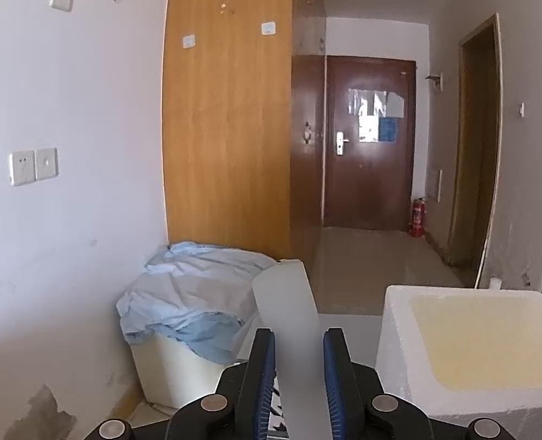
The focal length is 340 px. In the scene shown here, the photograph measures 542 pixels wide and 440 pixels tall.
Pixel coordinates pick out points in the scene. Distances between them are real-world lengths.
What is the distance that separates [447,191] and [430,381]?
10.189ft

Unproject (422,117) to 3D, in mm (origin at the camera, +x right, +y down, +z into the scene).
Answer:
(1716, -1218, 3490)

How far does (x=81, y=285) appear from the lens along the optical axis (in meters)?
0.98

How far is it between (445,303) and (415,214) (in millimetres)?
3588

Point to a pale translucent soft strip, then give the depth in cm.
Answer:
(296, 320), 12.1 cm

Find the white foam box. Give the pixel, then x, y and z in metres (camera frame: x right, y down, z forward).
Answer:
(411, 363), at (0.089, 0.091, 0.187)

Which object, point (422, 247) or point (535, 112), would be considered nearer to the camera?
point (535, 112)

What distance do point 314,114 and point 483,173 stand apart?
138.9 cm

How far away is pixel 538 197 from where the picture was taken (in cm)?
132.4

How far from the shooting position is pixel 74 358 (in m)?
0.91

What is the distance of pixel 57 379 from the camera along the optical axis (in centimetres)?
81.3

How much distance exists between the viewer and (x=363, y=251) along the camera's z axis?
315.7 cm

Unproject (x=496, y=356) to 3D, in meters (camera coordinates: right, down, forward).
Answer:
(0.234, 0.138, 0.271)

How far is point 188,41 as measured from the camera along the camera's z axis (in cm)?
134.9

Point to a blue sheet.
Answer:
(192,292)

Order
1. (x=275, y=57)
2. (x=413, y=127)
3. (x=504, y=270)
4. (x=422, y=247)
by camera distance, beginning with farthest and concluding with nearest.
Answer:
(x=413, y=127), (x=422, y=247), (x=504, y=270), (x=275, y=57)

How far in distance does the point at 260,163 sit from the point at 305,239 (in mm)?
832

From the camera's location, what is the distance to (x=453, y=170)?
2.69 m

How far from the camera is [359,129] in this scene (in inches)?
144.75

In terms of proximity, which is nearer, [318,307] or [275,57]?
[275,57]
